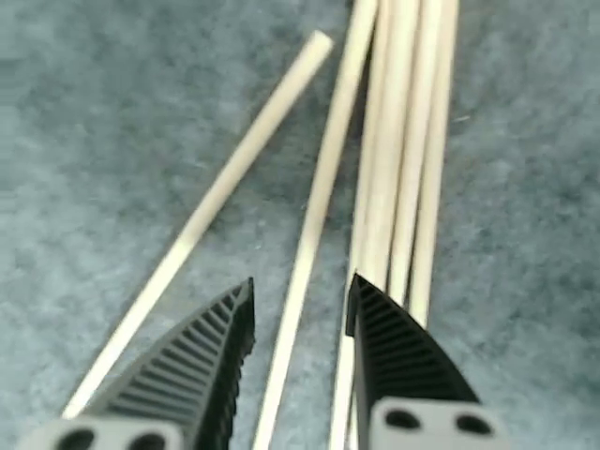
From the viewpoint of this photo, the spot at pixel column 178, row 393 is 8.4 cm away.
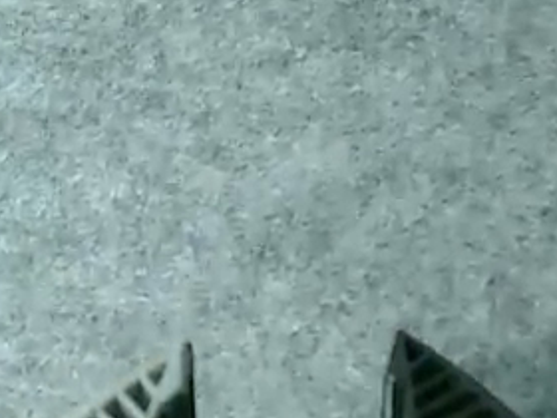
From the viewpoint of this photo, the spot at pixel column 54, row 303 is 19.8 cm away.
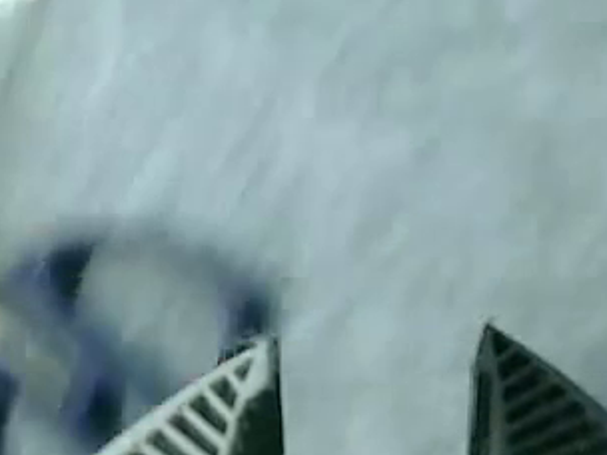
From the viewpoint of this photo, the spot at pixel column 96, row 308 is 22.9 cm away.
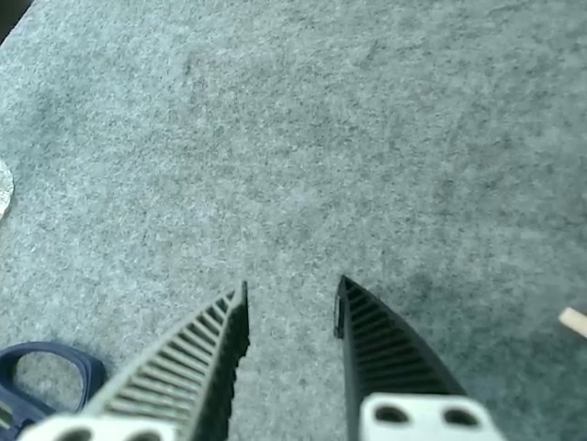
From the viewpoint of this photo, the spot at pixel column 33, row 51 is 29.5 cm away.
